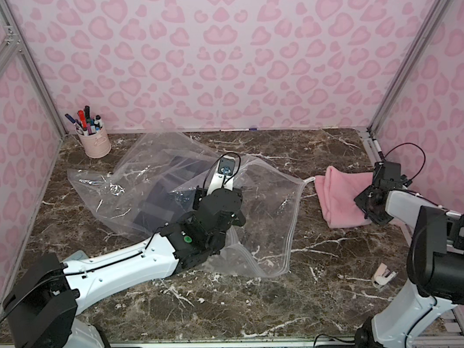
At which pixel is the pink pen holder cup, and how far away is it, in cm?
(99, 144), 110.4 cm
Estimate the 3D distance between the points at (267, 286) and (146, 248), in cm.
46.9
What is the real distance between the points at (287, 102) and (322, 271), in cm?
58.9
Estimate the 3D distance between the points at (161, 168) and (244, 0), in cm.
58.7
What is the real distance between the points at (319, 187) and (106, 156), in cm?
73.8
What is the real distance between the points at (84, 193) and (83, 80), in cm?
39.4
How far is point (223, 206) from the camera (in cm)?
57.2
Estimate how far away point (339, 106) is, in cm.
119.4
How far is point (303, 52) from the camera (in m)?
1.031
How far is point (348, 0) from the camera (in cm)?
91.4
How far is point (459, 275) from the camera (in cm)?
48.8
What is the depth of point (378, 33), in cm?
98.2
